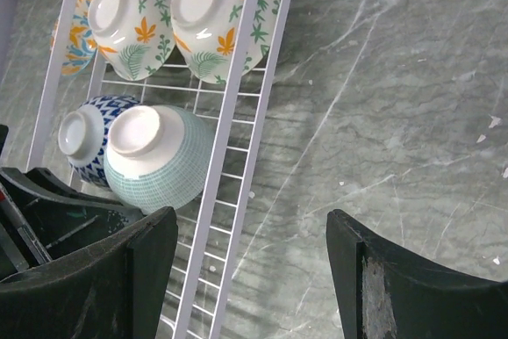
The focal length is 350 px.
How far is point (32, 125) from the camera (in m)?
0.600
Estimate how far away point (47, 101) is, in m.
0.397
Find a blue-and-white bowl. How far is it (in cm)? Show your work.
Position in the image: (83, 130)
Endpoints: (78, 173), (106, 95)
Size in the image = sqrt((106 - 78)^2 + (173 - 95)^2) = 83 px
Actual size: about 9.1 cm
Distance from the camera = focal length * actual size / size in the image = 350 * 9.1 / 83 = 38.4 cm
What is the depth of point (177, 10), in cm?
32.2
